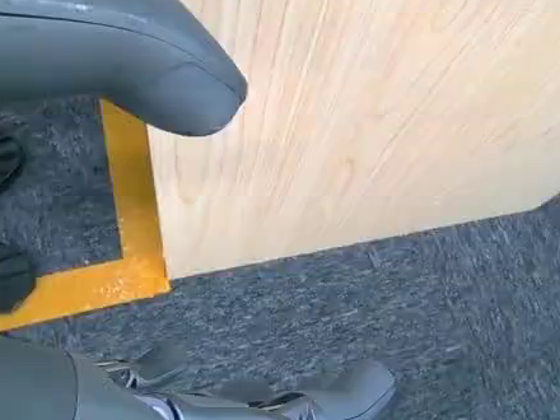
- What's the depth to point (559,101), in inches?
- 20.7 inches, roughly.
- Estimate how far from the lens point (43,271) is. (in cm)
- It's roughly 73.4 centimeters from the lens.
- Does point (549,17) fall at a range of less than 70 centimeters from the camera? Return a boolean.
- True
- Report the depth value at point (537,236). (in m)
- 0.861 meters from the camera.
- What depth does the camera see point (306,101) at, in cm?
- 41.6 centimeters.
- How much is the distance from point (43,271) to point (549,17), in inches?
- approx 25.5 inches
